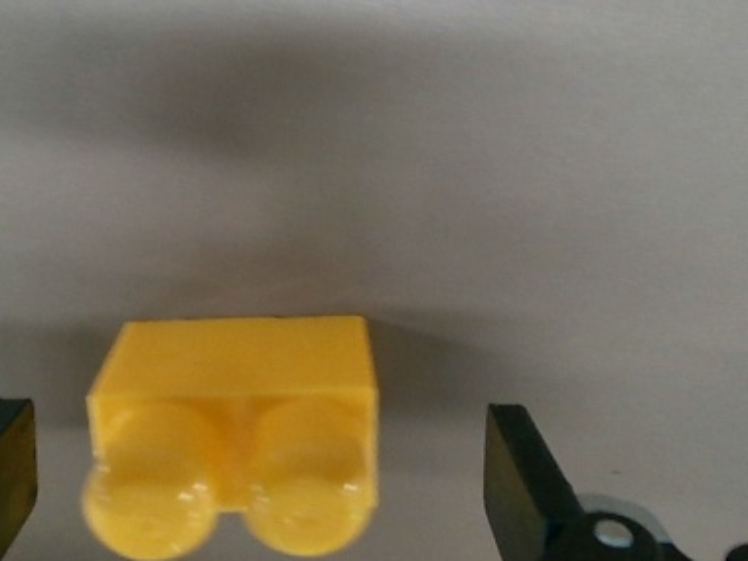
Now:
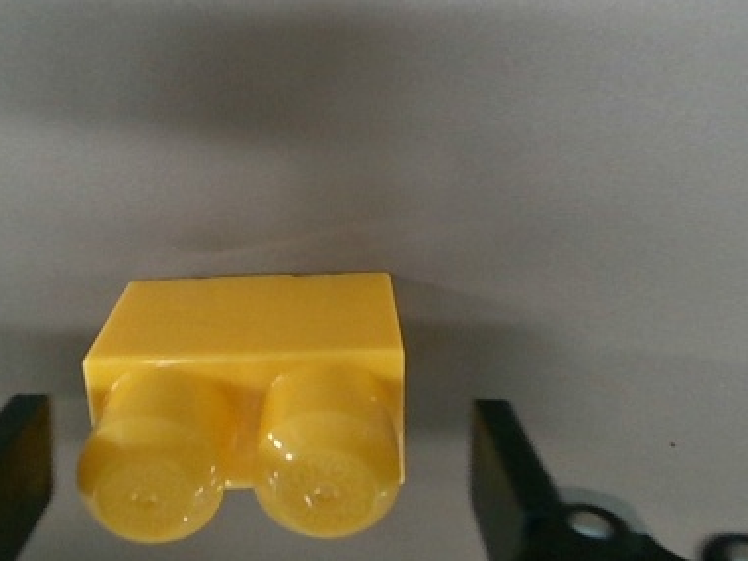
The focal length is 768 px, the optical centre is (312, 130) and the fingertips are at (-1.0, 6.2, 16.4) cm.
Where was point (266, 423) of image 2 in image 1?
[253, 453]
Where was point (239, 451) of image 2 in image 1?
[229, 478]
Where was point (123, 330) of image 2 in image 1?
[122, 370]
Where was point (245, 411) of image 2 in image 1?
[234, 442]
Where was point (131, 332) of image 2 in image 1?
[130, 372]
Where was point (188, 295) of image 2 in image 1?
[181, 336]
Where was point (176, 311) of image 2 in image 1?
[171, 352]
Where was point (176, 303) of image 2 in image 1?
[170, 344]
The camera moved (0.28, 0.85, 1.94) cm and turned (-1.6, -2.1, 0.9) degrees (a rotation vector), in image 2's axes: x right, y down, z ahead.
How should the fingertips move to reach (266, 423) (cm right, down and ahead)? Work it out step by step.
Match in image 1: (253, 453)
Lens distortion: small
Corrected for the turn = (253, 453) rotated by (1.6, 2.1, -0.9) degrees = (287, 428)
Disparity in x = 287 - 266 = 21 px
Pixels from centre = 287 - 312 = -25 px
Depth = (focal length × move right - pixels from centre × move ahead) / disparity = (768 × 0.28 - (-25) × 1.94) / 21 = (215.04 - (-48.5)) / 21 = 263.54 / 21 = 12.5 cm
Right of the camera = (x - centre x) × depth / focal length = (266 - 312) × 12.5 / 768 = -0.7 cm
Down from the camera = (y - centre y) × depth / focal length = (423 - 130) × 12.5 / 768 = 4.8 cm
From the fingertips = (right, down, depth) - fingertips = (-0.7, 4.8, 12.5) - (-1.0, 6.2, 16.4) = (0.3, -1.4, -3.9) cm
Between the fingers? maybe
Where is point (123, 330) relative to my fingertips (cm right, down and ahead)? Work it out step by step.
Match in image 1: (122, 370)
Lens distortion: small
Corrected for the turn = (122, 370) rotated by (1.6, 2.1, -0.9) degrees = (157, 347)
Disparity in x = 157 - 123 = 34 px
Pixels from centre = 157 - 312 = -155 px
Depth = (focal length × move right - pixels from centre × move ahead) / disparity = (768 × 0.28 - (-155) × 1.94) / 34 = (215.04 - (-300.7)) / 34 = 515.74 / 34 = 15.2 cm
Right of the camera = (x - centre x) × depth / focal length = (123 - 312) × 15.2 / 768 = -3.7 cm
Down from the camera = (y - centre y) × depth / focal length = (330 - 130) × 15.2 / 768 = 4.0 cm
From the fingertips = (right, down, depth) - fingertips = (-3.7, 4.0, 15.2) - (-1.0, 6.2, 16.4) = (-2.7, -2.2, -1.2) cm
Between the fingers? no
